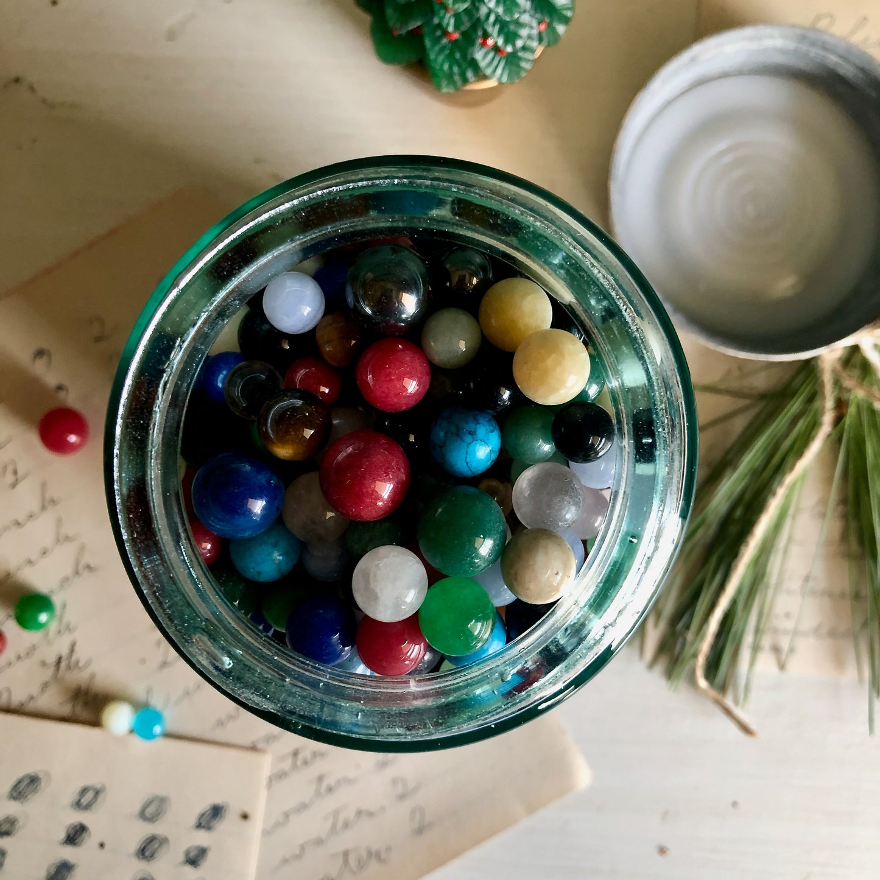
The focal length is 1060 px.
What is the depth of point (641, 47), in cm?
18.9
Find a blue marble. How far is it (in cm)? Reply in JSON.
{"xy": [237, 496], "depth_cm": 15.5}
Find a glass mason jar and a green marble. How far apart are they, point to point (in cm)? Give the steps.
Glass mason jar: at (629, 389), depth: about 16.6 cm
Green marble: at (461, 531), depth: about 15.2 cm
Gap in the image plane: about 3.4 cm
Depth gap = 16.6 - 15.2 = 1.4 cm
Total distance = sqrt(gap in the image plane^2 + depth gap^2) = sqrt(3.4^2 + 1.4^2) = 3.7 cm
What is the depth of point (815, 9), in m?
0.190
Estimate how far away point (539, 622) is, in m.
0.165
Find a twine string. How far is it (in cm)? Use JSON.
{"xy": [779, 497], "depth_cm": 18.9}
